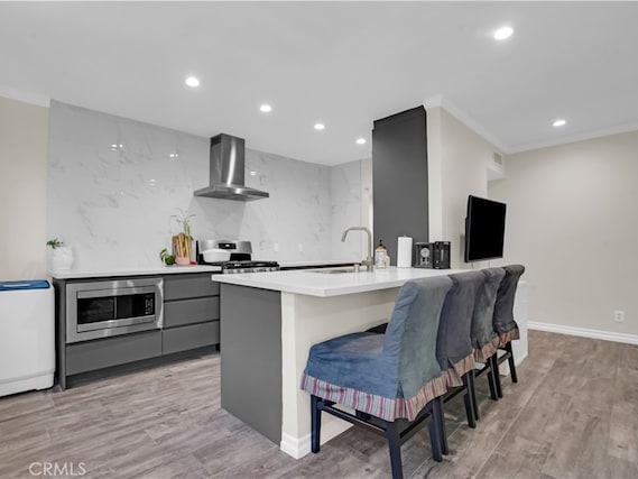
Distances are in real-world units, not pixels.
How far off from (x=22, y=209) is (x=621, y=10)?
178 inches

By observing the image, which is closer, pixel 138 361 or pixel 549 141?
pixel 138 361

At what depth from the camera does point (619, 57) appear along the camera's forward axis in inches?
104

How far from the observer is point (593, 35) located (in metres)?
2.35

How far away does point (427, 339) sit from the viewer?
1613 millimetres

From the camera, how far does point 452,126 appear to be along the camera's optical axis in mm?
3452

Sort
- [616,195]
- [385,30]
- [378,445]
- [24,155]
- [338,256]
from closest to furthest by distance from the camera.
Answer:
[378,445], [385,30], [24,155], [616,195], [338,256]

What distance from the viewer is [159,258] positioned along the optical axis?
147 inches

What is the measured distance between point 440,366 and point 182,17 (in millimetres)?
2435

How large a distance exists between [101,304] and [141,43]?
6.58ft

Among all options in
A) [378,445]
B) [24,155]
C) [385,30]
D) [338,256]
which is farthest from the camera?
[338,256]

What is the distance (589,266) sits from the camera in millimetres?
4376

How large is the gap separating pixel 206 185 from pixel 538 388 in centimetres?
385

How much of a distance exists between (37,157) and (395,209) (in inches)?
132

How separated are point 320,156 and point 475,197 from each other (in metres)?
2.55

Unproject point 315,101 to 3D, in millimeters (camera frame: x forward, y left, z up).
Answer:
(3275, 37, 1302)

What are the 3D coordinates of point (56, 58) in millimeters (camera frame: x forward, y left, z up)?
(2411, 1886, 1296)

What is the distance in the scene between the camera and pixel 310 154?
5104 mm

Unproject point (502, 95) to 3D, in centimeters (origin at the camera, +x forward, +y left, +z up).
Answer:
(324, -167, 131)

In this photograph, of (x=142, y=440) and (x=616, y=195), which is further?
(x=616, y=195)

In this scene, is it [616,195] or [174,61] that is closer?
[174,61]

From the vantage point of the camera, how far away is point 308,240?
5.48m

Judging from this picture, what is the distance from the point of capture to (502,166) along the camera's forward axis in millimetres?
4880
